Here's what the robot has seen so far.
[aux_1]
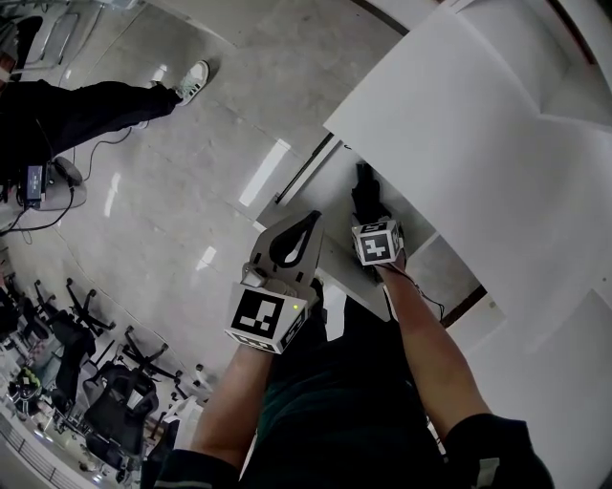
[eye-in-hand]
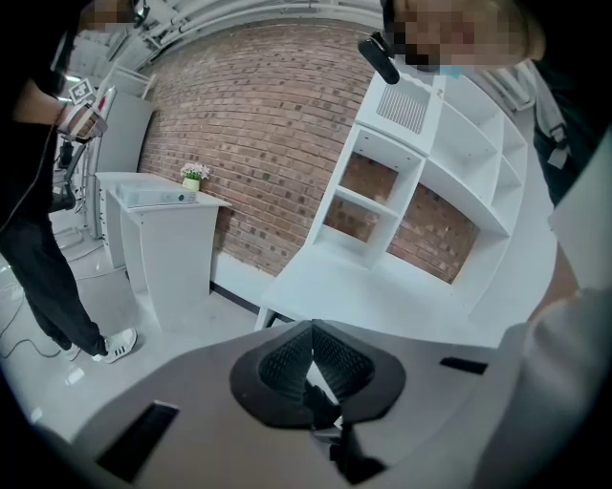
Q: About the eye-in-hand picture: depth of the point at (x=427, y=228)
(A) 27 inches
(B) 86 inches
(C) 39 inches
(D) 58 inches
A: A
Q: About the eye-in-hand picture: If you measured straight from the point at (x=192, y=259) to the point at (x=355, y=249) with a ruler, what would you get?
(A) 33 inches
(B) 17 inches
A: A
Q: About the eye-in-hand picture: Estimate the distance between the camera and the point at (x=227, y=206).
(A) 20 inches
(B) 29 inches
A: B
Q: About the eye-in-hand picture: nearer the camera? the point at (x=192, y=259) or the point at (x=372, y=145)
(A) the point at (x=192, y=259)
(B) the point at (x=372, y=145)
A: B
